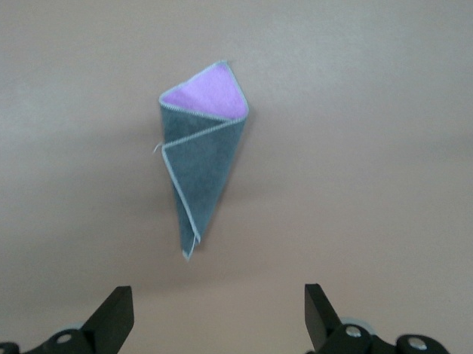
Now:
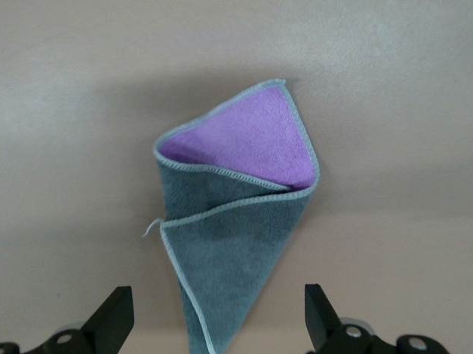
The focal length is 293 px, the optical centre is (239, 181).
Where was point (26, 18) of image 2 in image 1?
[87, 31]
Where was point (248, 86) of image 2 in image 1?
[208, 65]
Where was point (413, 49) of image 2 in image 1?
[287, 44]
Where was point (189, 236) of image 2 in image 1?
[179, 153]
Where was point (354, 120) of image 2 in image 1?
[264, 81]
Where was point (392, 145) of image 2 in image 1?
[284, 94]
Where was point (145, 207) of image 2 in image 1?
[152, 138]
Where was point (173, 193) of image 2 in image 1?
[169, 127]
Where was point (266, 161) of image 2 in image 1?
[220, 106]
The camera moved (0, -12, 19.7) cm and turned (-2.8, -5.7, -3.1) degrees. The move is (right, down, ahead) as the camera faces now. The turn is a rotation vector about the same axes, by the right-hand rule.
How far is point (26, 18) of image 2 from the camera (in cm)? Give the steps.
Match in image 1: (87, 31)
Lens distortion: small
Corrected for the turn = (87, 31) rotated by (2.8, 5.7, 3.1) degrees = (127, 12)
Disparity in x = 127 - 26 = 101 px
Pixels from centre = 127 - 239 = -112 px
Depth = (focal length × move right - pixels from centre × move ahead) / disparity = (293 × 0 - (-112) × 19.7) / 101 = (0 - (-2206.4)) / 101 = 2206.4 / 101 = 21.8 cm
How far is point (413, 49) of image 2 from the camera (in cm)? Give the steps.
Match in image 1: (287, 44)
Lens distortion: small
Corrected for the turn = (287, 44) rotated by (2.8, 5.7, 3.1) degrees = (327, 26)
Disparity in x = 327 - 413 = -86 px
Pixels from centre = 327 - 239 = 88 px
Depth = (focal length × move right - pixels from centre × move ahead) / disparity = (293 × 0 - 88 × 19.7) / (-86) = (0 - 1733.6) / (-86) = -1733.6 / (-86) = 20.2 cm
